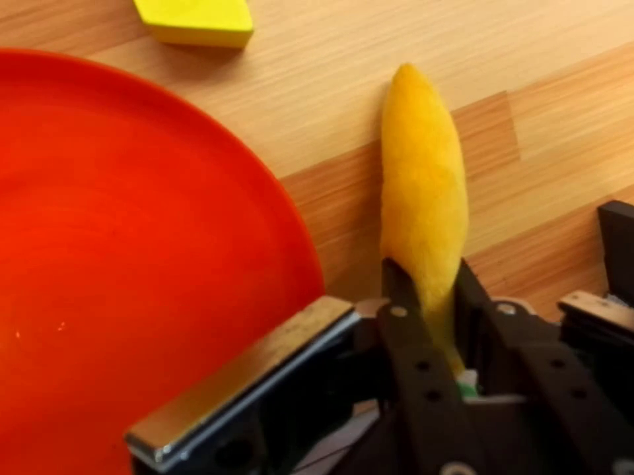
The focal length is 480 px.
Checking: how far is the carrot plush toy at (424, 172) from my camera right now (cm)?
15.1 cm or so.
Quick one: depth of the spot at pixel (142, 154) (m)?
Approximately 0.167 m.
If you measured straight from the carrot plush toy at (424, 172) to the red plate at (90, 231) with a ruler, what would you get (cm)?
It's about 11.5 cm.
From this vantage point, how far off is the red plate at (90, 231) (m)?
Estimated at 0.172 m.
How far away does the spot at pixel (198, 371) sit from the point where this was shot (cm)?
Close to 19.1 cm.
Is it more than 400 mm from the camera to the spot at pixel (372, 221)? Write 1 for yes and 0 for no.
0
